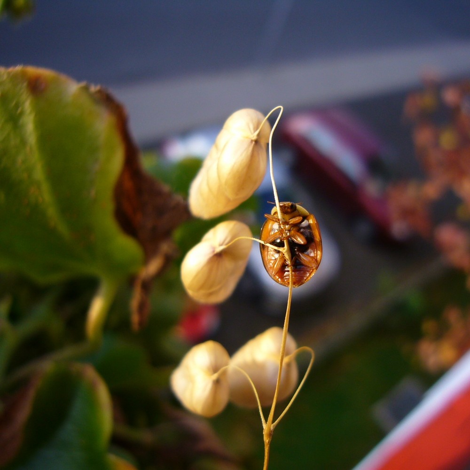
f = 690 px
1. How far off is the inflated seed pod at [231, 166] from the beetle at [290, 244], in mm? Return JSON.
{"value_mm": 8}
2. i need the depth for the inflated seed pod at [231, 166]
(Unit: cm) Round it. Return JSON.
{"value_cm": 6}
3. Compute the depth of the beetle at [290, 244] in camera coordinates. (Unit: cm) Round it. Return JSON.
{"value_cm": 6}
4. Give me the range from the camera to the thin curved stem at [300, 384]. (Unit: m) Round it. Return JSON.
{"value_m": 0.06}
